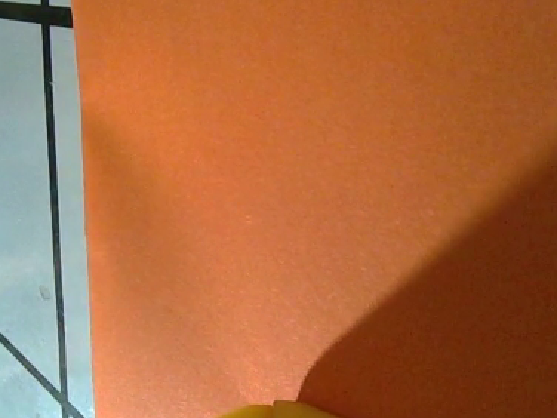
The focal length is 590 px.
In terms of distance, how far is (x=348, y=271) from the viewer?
0.079 meters

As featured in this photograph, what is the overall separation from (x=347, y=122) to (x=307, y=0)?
0.054 ft

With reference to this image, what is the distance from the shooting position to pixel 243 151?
89 millimetres

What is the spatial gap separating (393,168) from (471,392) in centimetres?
2.8

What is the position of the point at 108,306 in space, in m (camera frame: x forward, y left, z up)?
(0.126, 0.037, -0.021)

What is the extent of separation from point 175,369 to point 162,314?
0.011 meters

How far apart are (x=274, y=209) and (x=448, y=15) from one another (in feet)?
0.120

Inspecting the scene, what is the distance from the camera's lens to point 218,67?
0.089m

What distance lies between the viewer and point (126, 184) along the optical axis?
0.372ft

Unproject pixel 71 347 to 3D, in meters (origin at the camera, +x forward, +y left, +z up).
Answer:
(0.147, 0.053, -0.035)

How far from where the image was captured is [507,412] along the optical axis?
0.219 ft

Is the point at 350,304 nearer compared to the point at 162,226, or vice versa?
the point at 350,304

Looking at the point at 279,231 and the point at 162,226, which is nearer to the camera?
the point at 279,231

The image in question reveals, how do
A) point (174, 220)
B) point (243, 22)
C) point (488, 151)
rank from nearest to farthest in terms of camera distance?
point (488, 151) → point (243, 22) → point (174, 220)

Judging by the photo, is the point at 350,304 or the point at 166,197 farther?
the point at 166,197

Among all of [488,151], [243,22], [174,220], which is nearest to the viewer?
[488,151]

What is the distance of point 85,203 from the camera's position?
0.414 feet

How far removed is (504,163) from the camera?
6.2cm

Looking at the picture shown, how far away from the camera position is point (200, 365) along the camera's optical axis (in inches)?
4.22

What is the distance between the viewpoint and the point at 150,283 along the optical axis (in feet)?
0.374

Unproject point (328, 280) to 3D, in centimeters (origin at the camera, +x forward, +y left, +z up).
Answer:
(8.2, -0.7, -1.0)
